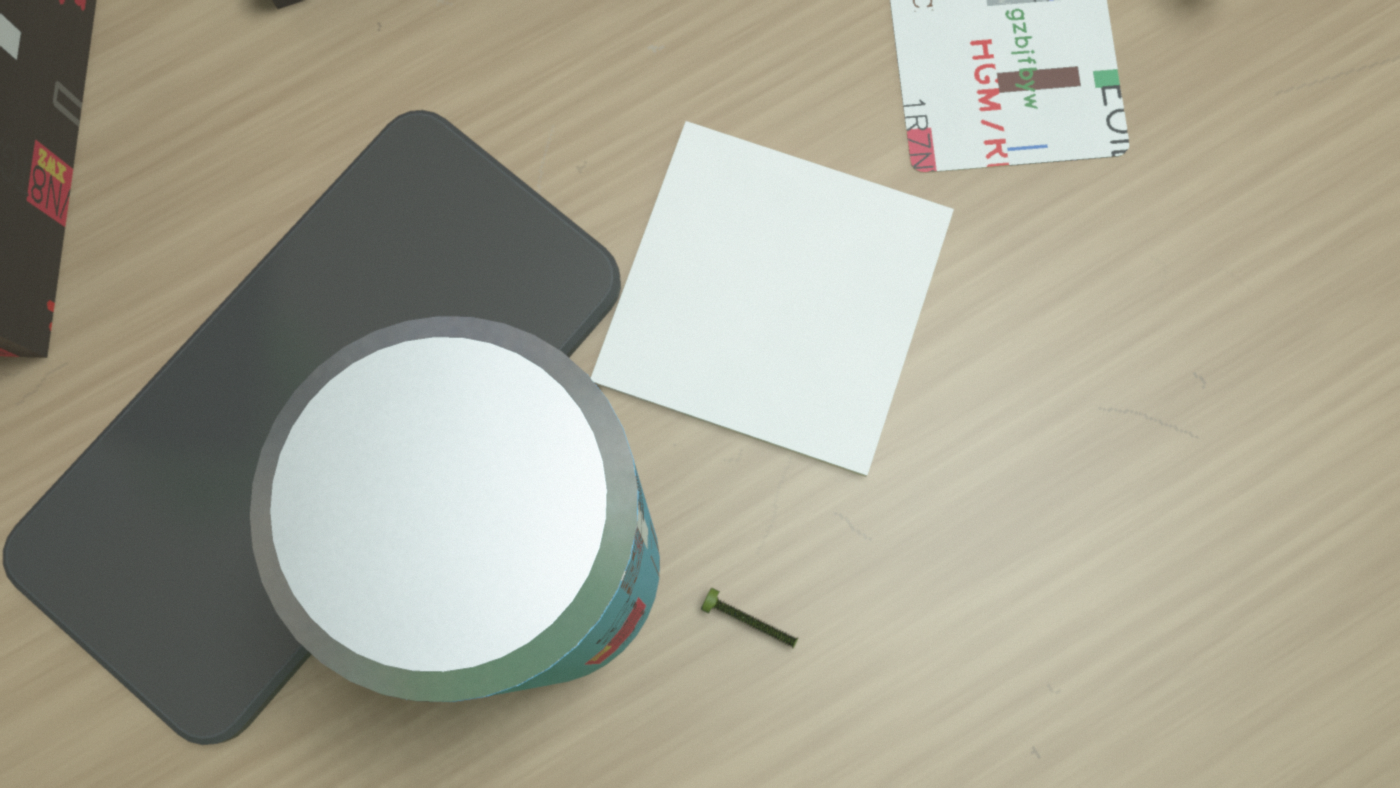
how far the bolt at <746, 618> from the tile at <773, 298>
Somewhere around 3.0 inches.
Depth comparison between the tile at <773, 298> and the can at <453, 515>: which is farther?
I'd go with the tile.
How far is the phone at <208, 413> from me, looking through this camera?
I'd say 12.3 inches.
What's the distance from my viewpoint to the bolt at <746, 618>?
Looks like 12.1 inches.
